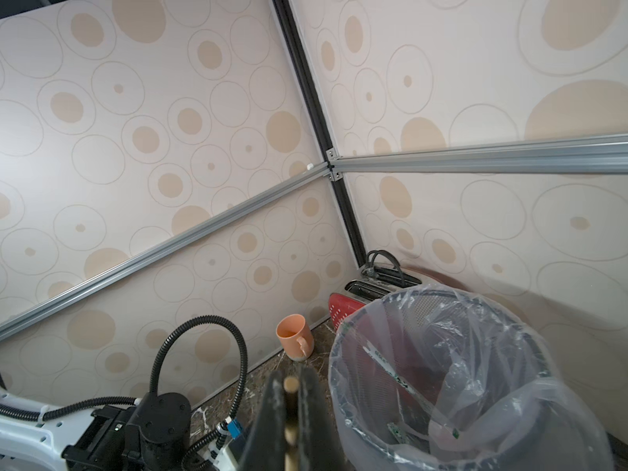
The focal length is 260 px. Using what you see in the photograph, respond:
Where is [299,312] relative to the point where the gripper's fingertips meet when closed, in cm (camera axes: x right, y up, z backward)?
(-4.5, -19.2, -79.5)

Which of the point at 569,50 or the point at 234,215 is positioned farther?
the point at 234,215

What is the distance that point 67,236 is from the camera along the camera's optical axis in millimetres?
573

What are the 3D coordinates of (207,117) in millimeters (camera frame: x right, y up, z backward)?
(-275, 282, -651)

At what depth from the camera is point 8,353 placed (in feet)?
1.86

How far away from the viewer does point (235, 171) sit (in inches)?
27.90

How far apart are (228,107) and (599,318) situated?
795 millimetres

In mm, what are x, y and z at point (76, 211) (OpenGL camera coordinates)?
(-557, 53, -571)

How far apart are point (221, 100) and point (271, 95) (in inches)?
5.38

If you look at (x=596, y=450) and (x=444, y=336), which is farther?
(x=444, y=336)

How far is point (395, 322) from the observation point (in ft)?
1.45

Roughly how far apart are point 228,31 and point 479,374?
830mm

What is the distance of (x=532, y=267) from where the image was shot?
45.1cm

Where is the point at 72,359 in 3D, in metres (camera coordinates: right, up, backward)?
(-0.622, -0.297, -0.625)

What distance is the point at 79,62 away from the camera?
1.713ft

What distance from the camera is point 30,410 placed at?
0.962 ft

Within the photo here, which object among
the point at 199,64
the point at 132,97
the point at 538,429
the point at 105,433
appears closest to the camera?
the point at 538,429

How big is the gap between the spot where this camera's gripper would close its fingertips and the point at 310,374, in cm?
1.1

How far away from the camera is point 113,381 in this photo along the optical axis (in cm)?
67.9

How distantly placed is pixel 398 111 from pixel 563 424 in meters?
0.47

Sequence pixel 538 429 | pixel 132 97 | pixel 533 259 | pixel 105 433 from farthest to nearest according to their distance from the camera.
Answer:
pixel 132 97
pixel 533 259
pixel 105 433
pixel 538 429

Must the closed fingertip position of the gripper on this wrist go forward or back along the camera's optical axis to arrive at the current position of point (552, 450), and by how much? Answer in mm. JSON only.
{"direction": "forward", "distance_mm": 141}

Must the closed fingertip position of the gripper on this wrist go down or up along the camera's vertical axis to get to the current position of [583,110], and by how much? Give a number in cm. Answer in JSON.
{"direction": "up", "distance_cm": 17.7}

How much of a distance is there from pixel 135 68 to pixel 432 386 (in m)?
0.85

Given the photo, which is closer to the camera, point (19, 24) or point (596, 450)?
point (596, 450)

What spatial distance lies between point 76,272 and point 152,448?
52.2 cm

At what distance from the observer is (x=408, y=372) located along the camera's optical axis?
0.47 m
